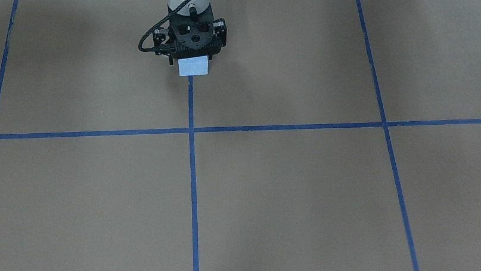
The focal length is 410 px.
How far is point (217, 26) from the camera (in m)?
0.80
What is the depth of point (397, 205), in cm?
79.0
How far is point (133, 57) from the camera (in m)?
0.89
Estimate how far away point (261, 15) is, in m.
0.96
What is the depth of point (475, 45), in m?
0.95
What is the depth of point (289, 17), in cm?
96.0
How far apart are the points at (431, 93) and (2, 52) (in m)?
0.93
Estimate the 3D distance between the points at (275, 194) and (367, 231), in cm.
18.2
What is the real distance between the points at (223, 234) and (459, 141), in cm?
52.2
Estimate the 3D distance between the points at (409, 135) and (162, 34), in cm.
54.5
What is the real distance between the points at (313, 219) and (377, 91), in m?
0.31
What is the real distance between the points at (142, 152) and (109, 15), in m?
0.33
